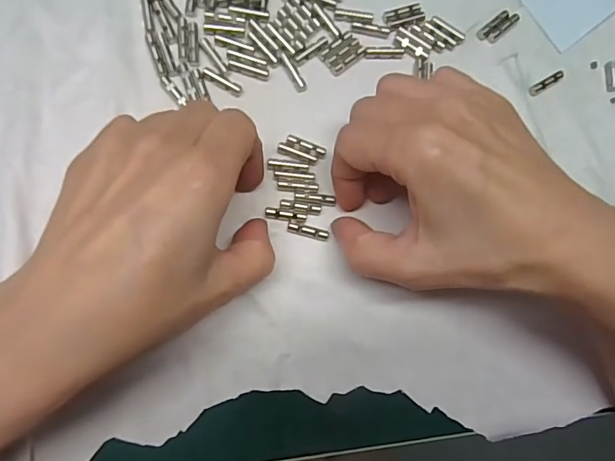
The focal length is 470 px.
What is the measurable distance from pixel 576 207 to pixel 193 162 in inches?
5.68

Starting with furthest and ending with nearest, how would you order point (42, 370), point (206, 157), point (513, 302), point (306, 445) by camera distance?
point (513, 302), point (306, 445), point (206, 157), point (42, 370)

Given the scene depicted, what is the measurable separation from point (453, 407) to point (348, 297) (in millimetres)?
76

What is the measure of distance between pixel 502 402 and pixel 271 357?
0.395 ft

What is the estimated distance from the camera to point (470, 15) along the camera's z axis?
0.857 ft

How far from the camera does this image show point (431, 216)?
181 mm

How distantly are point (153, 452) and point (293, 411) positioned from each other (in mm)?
65

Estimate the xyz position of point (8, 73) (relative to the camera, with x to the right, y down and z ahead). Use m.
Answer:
(-0.137, -0.071, 0.219)

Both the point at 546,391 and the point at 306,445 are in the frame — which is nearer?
the point at 306,445

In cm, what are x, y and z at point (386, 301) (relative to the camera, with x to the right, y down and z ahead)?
(3.9, 3.6, 22.9)

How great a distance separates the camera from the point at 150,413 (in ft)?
0.667

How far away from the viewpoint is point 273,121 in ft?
0.783

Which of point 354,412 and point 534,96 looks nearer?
point 354,412

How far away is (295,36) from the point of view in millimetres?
242

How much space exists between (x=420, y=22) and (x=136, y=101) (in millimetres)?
150

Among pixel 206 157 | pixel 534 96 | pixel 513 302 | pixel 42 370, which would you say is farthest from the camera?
pixel 534 96

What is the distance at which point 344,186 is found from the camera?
0.222 m

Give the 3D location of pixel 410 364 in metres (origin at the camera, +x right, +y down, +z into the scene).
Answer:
(0.051, 0.067, 0.226)

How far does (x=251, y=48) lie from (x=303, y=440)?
0.629 feet

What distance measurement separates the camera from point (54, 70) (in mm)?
223

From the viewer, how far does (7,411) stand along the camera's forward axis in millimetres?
138

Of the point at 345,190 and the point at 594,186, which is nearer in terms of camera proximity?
the point at 345,190

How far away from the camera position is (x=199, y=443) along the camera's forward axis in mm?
206
